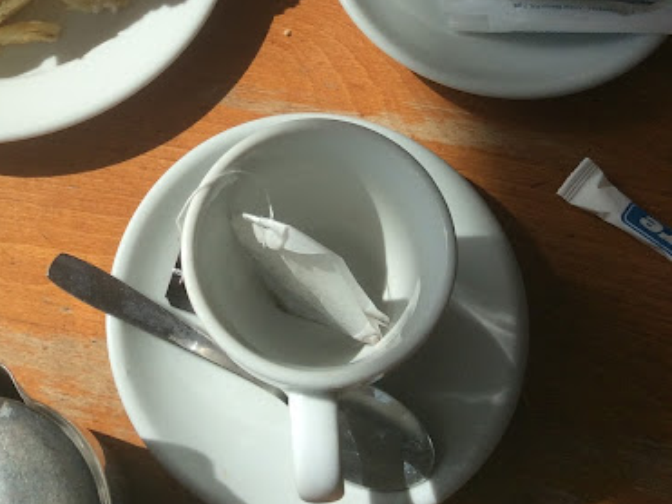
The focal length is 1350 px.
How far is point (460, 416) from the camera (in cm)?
43.1
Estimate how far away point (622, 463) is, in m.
0.45
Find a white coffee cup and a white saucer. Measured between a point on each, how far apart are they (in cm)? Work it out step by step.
White coffee cup: at (345, 222), depth ≈ 42.7 cm
White saucer: at (256, 425), depth ≈ 44.0 cm
Gap across the image ≈ 7.3 cm
Depth gap = 44.0 - 42.7 = 1.3 cm
Straight-line distance = sqrt(gap across the image^2 + depth gap^2) = sqrt(7.3^2 + 1.3^2) = 7.4 cm
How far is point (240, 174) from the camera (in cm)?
40.4
